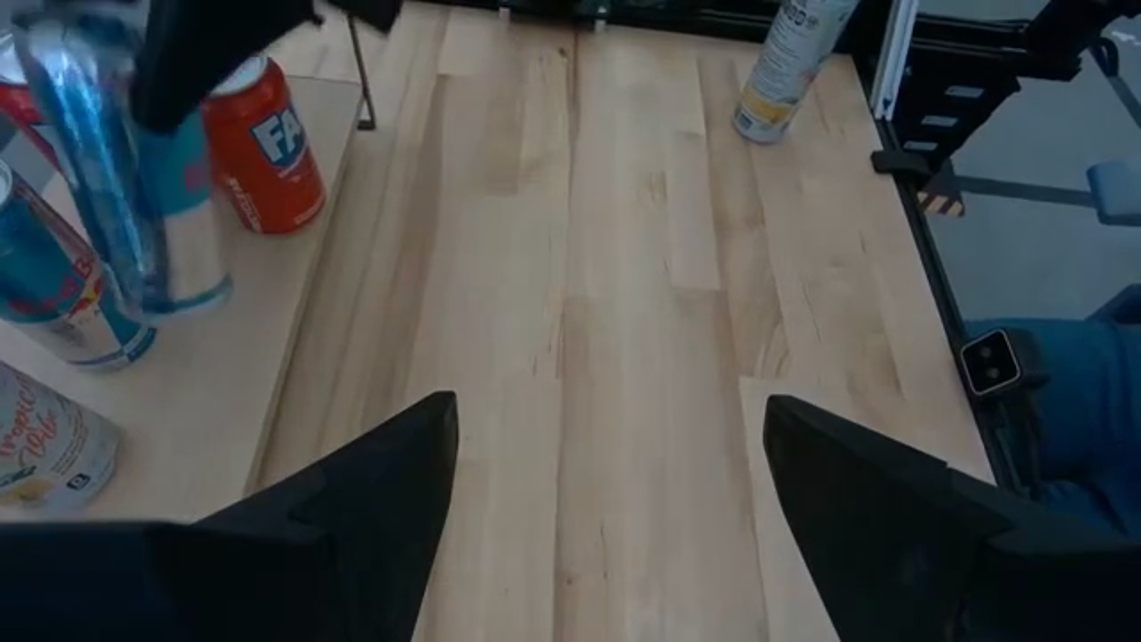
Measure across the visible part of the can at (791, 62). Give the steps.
Physical span ≈ 5.3 cm
Endpoints: (763, 47), (815, 76)
Span in pixels = √((815 − 763)² + (76 − 47)²) = 60 px
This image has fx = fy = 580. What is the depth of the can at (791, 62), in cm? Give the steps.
Depth = focal length × physical span / span in pixels = 580 × 5.3 / 60 = 51.2 cm
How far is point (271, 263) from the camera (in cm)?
40.2
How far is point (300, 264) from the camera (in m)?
0.405
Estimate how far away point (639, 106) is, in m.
0.602
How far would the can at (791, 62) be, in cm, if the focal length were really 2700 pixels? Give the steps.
Depth = focal length × physical span / span in pixels = 2700 × 5.3 / 60 = 238.5 cm
